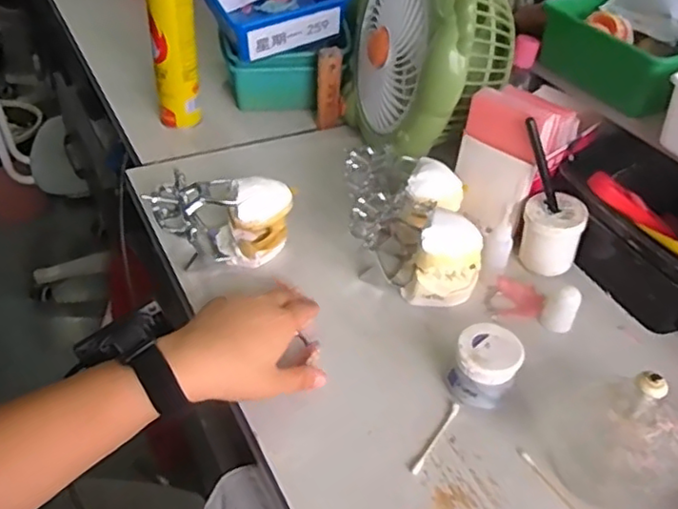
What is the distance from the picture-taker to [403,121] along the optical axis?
2.147 ft

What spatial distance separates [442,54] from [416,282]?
0.706 feet

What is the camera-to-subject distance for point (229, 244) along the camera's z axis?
24.92 inches

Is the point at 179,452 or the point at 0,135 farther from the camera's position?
the point at 0,135

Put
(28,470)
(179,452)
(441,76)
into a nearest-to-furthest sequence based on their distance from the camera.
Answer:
(28,470)
(441,76)
(179,452)

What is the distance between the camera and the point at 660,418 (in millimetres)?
425

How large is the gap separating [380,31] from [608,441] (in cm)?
47.8

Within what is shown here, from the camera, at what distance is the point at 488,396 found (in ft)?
1.624

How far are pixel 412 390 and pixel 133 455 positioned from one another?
89.1 cm

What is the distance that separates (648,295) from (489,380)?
0.206 metres

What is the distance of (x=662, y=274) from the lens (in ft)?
1.828

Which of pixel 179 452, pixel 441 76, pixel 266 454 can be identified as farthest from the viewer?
pixel 179 452

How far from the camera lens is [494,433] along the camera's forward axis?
0.485 meters

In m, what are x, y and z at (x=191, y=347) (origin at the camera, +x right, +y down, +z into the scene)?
(-0.102, 0.065, 0.435)

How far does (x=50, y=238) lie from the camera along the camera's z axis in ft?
6.034

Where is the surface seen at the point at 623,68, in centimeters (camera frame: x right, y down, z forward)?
(27.1, -17.8, 61.1)

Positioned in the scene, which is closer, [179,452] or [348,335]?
[348,335]

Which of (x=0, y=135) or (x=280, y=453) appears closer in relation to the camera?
(x=280, y=453)

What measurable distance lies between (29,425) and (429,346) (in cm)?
31.7

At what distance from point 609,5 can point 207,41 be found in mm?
527

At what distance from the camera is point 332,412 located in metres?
0.494

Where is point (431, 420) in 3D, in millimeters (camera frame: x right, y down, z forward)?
(72, 129, 492)

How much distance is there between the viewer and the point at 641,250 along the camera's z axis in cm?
56.1
